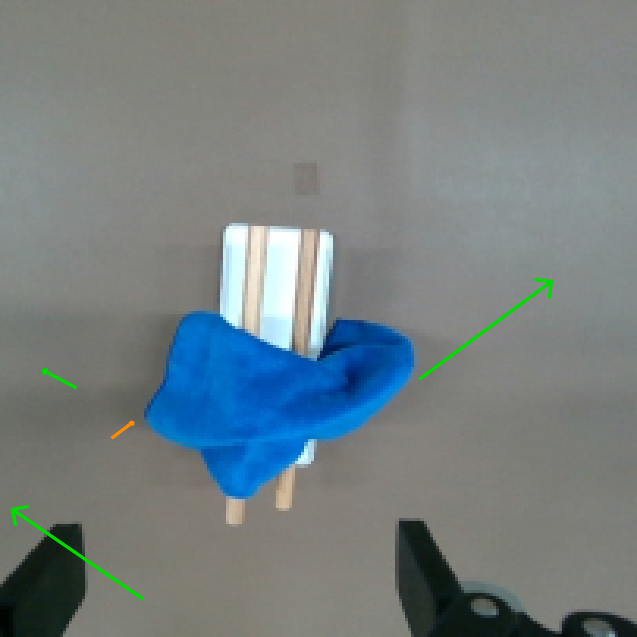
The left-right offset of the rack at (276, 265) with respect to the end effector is 9 mm to the right.
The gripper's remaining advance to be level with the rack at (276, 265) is 281 mm.
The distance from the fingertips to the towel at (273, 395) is 226 mm.
